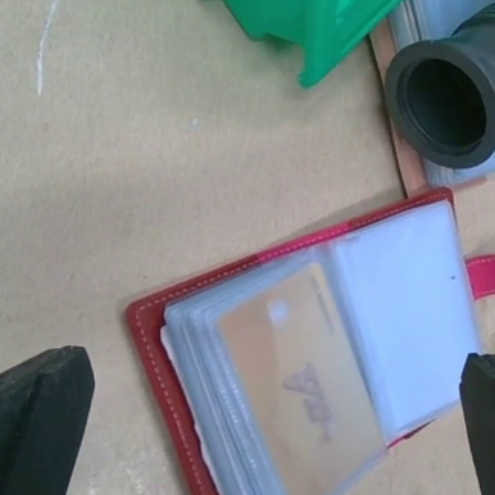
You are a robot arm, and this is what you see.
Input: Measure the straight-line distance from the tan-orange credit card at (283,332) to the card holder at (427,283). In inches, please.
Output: Close to 2.9 inches.
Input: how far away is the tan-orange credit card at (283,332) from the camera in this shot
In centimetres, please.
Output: Roughly 25.1 centimetres.
